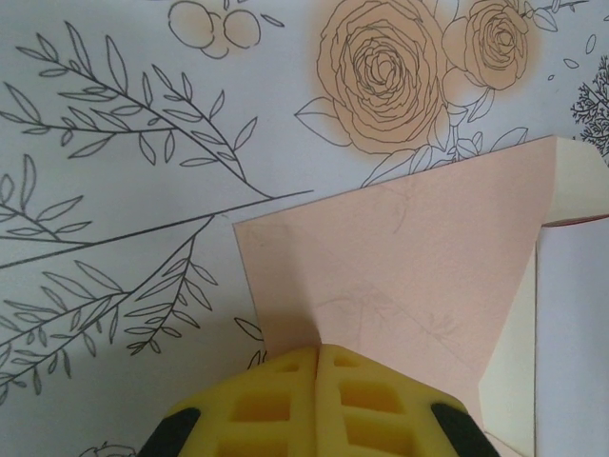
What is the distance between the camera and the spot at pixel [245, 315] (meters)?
From the look of it, the spot at pixel [245, 315] is 0.086 m from the camera.

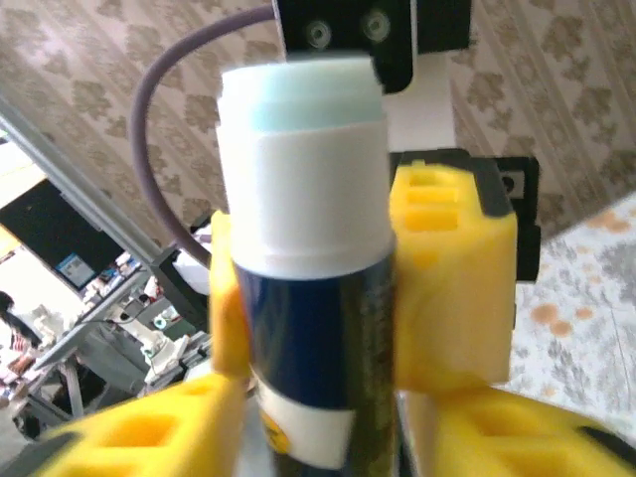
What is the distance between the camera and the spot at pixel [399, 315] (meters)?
From the look of it, the spot at pixel [399, 315] is 0.067 m from the camera.

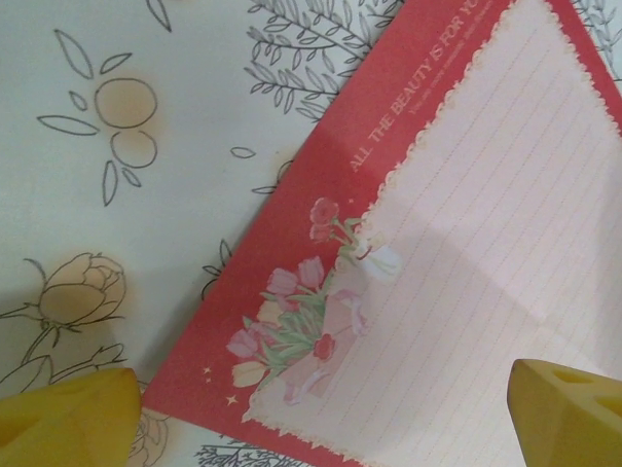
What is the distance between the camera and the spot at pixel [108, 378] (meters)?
From the look of it, the spot at pixel [108, 378] is 0.085 m from the camera.

